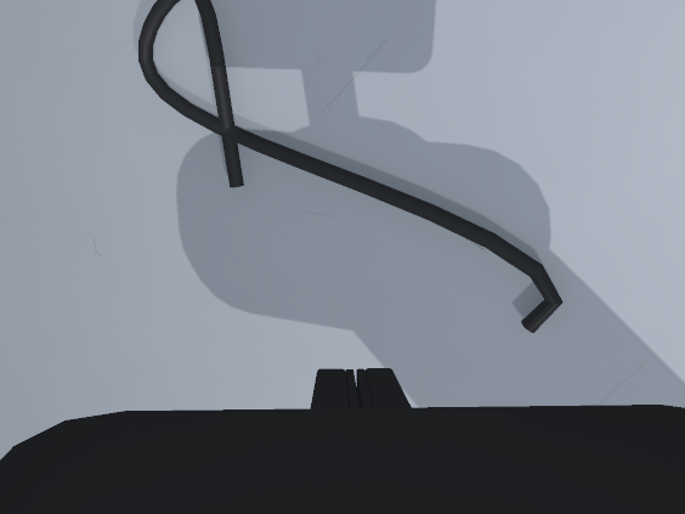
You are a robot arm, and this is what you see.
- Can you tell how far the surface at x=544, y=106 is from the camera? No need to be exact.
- About 19 cm.
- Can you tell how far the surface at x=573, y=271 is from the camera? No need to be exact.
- About 20 cm.
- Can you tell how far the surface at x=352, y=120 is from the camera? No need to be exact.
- About 22 cm.
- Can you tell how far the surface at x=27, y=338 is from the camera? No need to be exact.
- About 32 cm.
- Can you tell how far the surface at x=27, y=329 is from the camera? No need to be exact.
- About 32 cm.
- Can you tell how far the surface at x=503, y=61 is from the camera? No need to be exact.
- About 19 cm.
